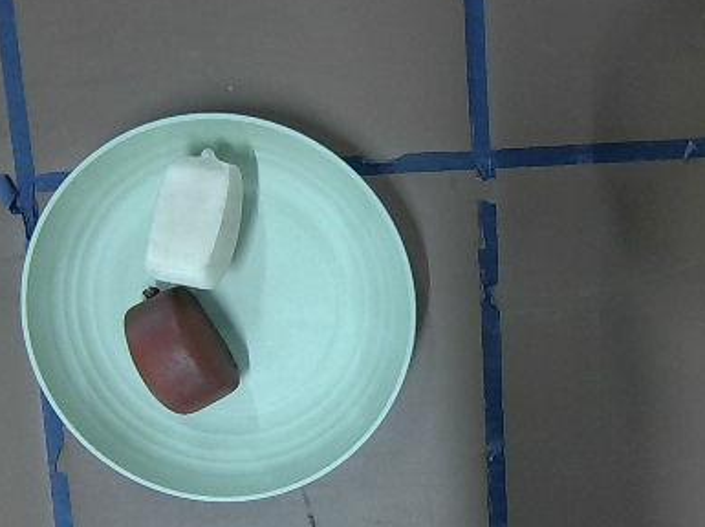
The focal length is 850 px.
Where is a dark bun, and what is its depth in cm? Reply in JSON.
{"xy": [184, 350], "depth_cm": 41.9}
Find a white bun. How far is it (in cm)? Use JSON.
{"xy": [193, 220], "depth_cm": 41.3}
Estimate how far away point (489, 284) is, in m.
0.456
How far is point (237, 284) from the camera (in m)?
0.455
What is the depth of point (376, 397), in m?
0.445
